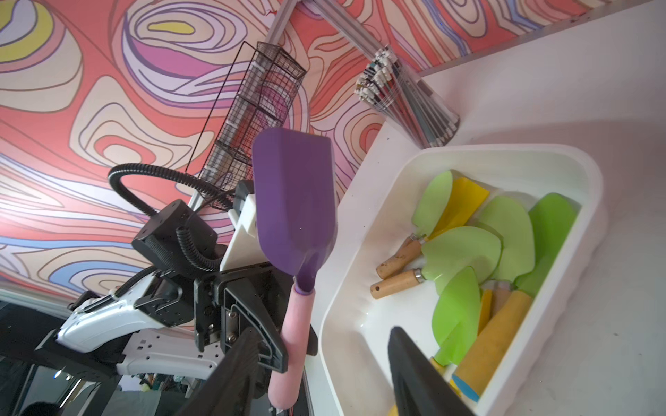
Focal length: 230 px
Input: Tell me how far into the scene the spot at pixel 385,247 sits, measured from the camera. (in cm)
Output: 43
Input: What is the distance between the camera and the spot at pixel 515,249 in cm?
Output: 26
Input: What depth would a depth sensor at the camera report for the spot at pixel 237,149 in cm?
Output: 62
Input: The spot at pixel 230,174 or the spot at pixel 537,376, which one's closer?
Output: spot at pixel 537,376
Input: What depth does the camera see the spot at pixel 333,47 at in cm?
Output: 64
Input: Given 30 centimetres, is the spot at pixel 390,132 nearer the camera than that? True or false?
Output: False
